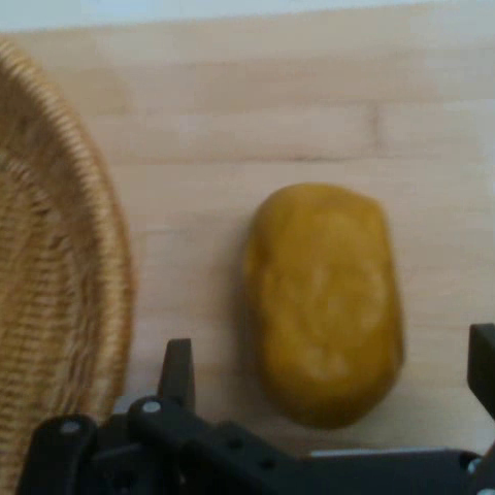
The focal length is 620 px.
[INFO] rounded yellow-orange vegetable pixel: 324,302
